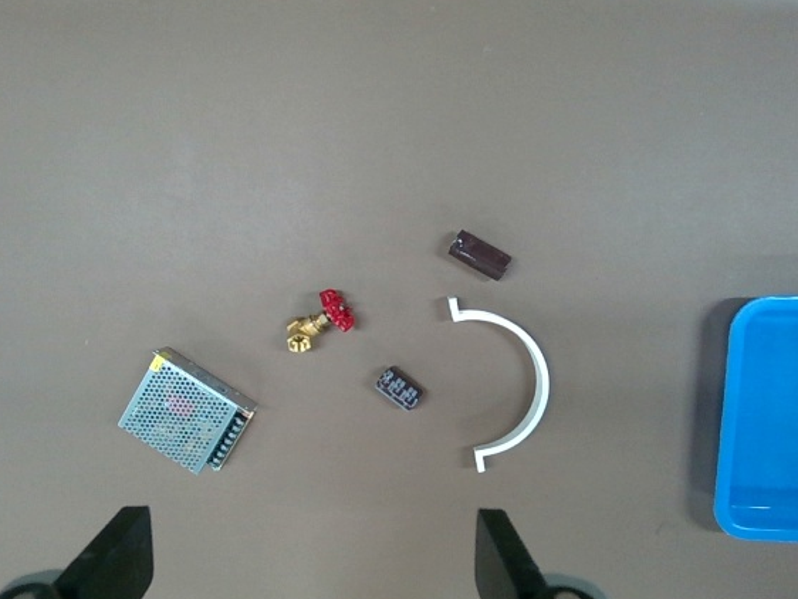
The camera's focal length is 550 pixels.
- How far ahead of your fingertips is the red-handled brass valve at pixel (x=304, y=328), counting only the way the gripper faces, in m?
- approximately 0.443 meters
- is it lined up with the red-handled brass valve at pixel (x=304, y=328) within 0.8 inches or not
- no
